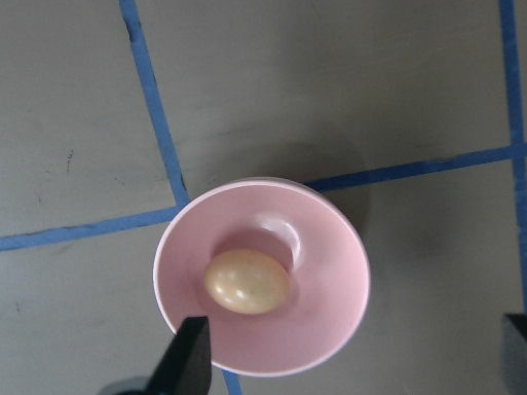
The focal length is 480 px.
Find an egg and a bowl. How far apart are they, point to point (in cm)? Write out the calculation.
Egg: at (247, 281), depth ≈ 32.8 cm
Bowl: at (276, 217), depth ≈ 33.1 cm
Offset across the image ≈ 4.8 cm
Depth offset = 33.1 - 32.8 = 0.3 cm
Distance = √(offset across the image² + depth offset²) = √(4.8² + 0.3²) = 4.8 cm
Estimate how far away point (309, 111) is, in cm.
32.5
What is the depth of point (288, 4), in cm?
30.7
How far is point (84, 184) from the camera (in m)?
0.336
